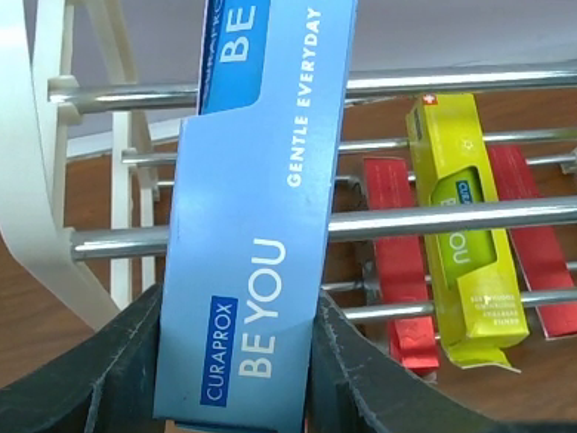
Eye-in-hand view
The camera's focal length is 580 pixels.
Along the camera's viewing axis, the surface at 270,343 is 12cm out.
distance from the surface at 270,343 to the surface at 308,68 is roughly 6cm
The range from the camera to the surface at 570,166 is 62cm.
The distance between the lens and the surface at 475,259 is 34cm.
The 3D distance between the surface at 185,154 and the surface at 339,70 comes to 4cm.
